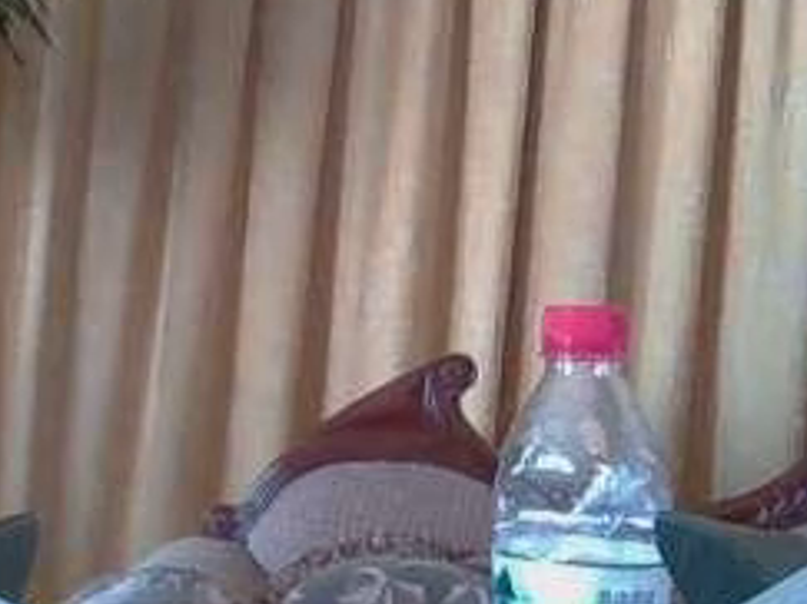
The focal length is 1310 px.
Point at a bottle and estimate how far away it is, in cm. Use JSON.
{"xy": [586, 486], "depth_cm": 46.3}
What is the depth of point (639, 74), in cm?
239.4
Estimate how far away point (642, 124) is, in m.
2.387
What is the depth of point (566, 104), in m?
2.393
